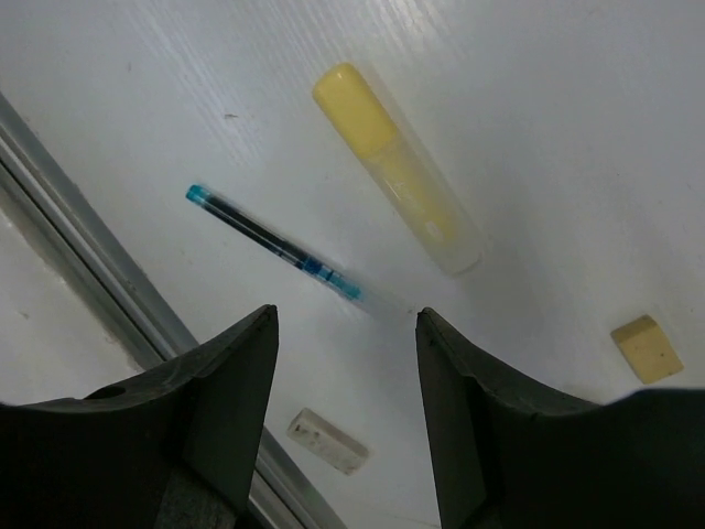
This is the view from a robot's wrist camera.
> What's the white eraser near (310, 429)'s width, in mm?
Around 23mm, I'd say.
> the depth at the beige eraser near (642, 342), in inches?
Roughly 8.9in.
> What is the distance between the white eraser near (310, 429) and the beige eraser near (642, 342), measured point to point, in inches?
Best guess: 8.0in.
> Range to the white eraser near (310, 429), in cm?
I'd say 28.6cm.
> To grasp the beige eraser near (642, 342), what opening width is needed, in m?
My estimate is 0.022m.
